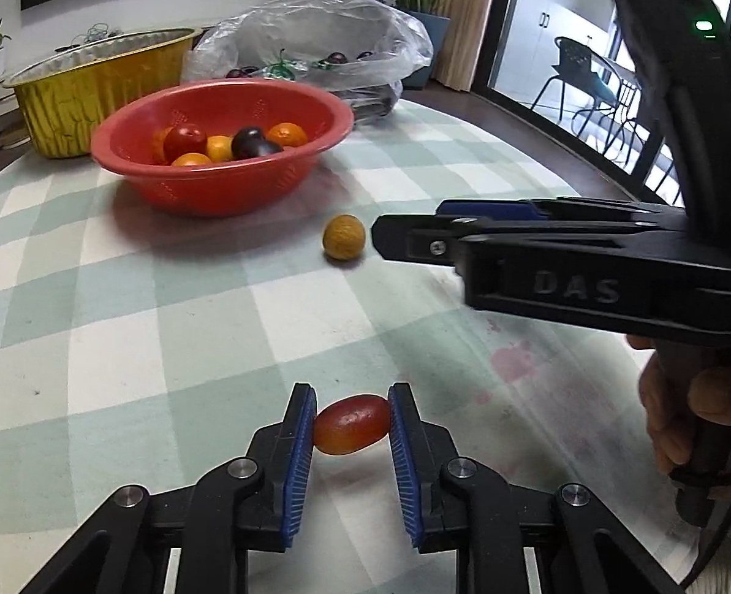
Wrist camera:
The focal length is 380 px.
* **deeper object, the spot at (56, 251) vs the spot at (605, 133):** the spot at (605, 133)
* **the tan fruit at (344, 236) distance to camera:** 0.216 meters
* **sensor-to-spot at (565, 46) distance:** 1.955 meters
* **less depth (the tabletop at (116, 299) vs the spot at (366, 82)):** the tabletop at (116, 299)
